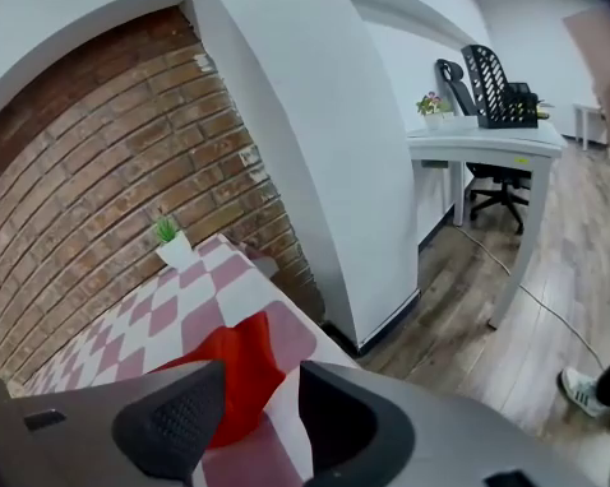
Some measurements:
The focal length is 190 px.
Estimate, in the real 3D scene, the distance from the spot at pixel [207, 408] to the spot at pixel [172, 142].
Options: 197 mm | 335 mm | 568 mm
568 mm
Let me know the depth of the spot at pixel [207, 408].
Options: 69 mm | 40 mm
69 mm
Let me know the depth of the spot at pixel [273, 427].
Options: 207 mm | 450 mm | 95 mm | 44 mm
95 mm
Compare the depth of the spot at pixel [286, 380] and the spot at pixel [132, 210]. Which is farther?
Options: the spot at pixel [286, 380] | the spot at pixel [132, 210]
the spot at pixel [132, 210]
Can you tell how far the spot at pixel [297, 425] is from the camera?
Options: 193 mm | 23 mm | 95 mm | 46 mm
95 mm
In terms of depth, which comes first from the camera: the spot at pixel [172, 142] or the spot at pixel [414, 235]?
Options: the spot at pixel [414, 235] | the spot at pixel [172, 142]
the spot at pixel [172, 142]
I'm wondering how far the spot at pixel [273, 427] is from the spot at pixel [414, 235].
Options: 1661 mm | 3398 mm | 812 mm
812 mm
Please give distance of the spot at pixel [297, 425] from the spot at pixel [286, 380].
Options: 54 mm | 35 mm | 82 mm
35 mm
